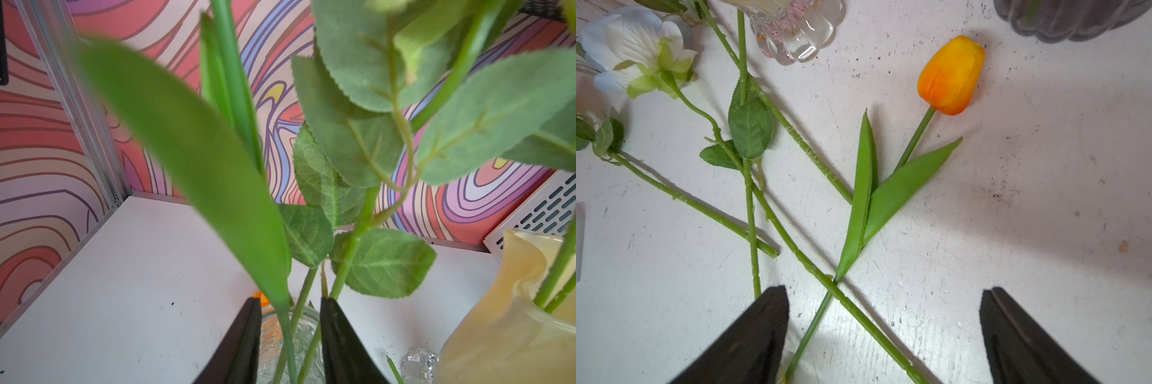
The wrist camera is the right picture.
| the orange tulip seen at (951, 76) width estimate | 3.2 cm |
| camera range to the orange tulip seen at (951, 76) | 15.1 cm |
